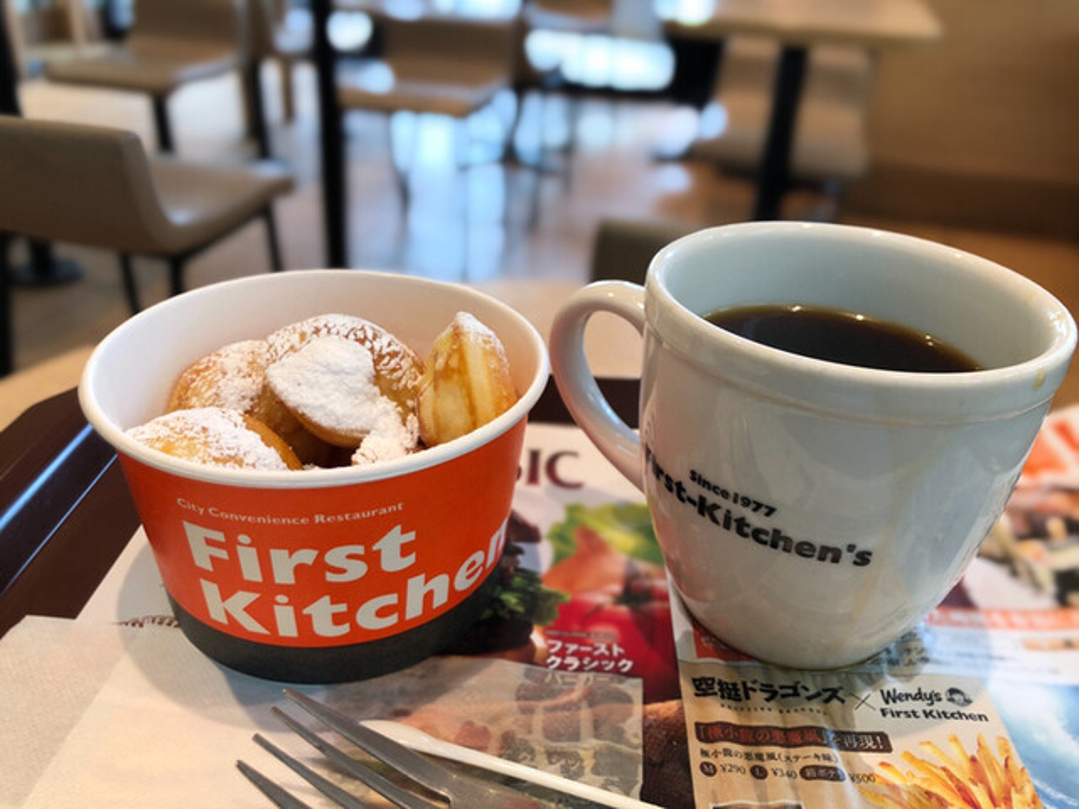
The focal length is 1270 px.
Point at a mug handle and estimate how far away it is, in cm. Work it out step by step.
Pixel: (584, 378)
Endpoints: (587, 287), (631, 482)
Apparent span = √((631 − 587)² + (482 − 287)²) = 200 px
True span ≈ 4.9 cm
Distance from the camera = focal length × true span ÷ apparent span = 1270 × 4.9 ÷ 200 = 31.1 cm
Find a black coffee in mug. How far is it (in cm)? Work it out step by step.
Pixel: (843, 339)
Endpoints: (705, 316), (978, 366)
Apparent span = √((978 − 705)² + (366 − 316)²) = 278 px
True span ≈ 6.5 cm
Distance from the camera = focal length × true span ÷ apparent span = 1270 × 6.5 ÷ 278 = 29.7 cm
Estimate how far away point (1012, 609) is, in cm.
31.4
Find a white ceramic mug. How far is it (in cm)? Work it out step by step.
Pixel: (815, 435)
Endpoints: (602, 450), (1047, 405)
Apparent span = √((1047 − 602)² + (450 − 405)²) = 447 px
True span ≈ 9.3 cm
Distance from the camera = focal length × true span ÷ apparent span = 1270 × 9.3 ÷ 447 = 26.4 cm
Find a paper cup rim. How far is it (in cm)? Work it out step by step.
Pixel: (311, 476)
Endpoints: (88, 418), (543, 388)
Apparent span = √((543 − 88)² + (418 − 388)²) = 456 px
True span ≈ 8.9 cm
Distance from the camera = focal length × true span ÷ apparent span = 1270 × 8.9 ÷ 456 = 24.8 cm
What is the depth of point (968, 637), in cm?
30.2
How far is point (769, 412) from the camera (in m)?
0.248
